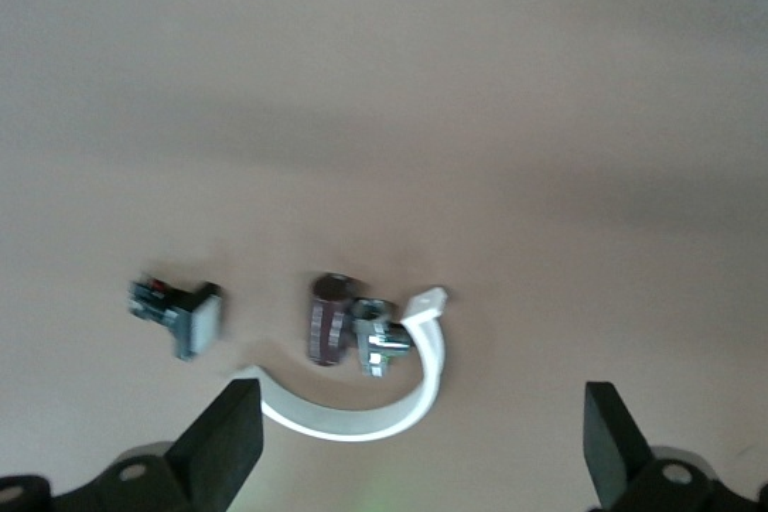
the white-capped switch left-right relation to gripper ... left
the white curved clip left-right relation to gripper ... left
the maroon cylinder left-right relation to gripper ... left
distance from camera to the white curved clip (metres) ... 0.430
